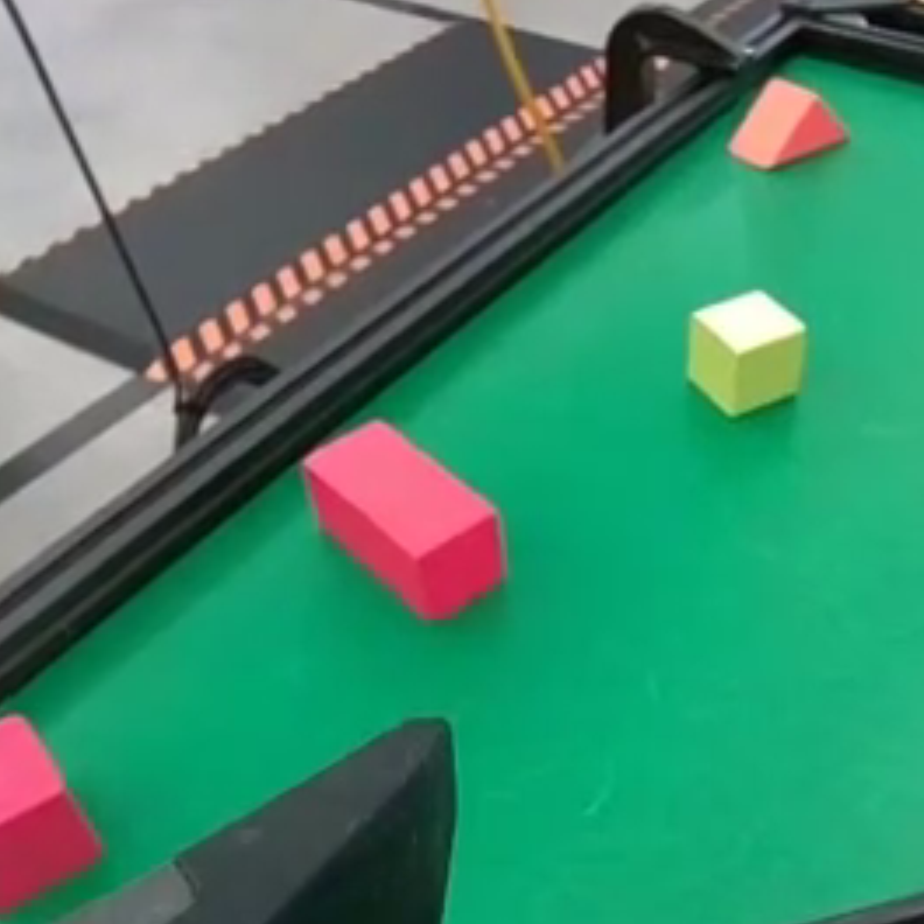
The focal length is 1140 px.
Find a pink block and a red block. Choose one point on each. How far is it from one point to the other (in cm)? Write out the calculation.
Pink block: pixel (1, 817), depth ≈ 26.7 cm
Red block: pixel (411, 523), depth ≈ 33.8 cm
Gap in the image plane ≈ 11.2 cm
Depth gap = 33.8 - 26.7 = 7.1 cm
Total distance = √(gap in the image plane² + depth gap²) = √(11.2² + 7.1²) = 13.3 cm
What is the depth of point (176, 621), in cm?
34.9
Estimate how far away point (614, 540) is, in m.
0.373
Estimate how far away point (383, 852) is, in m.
0.084
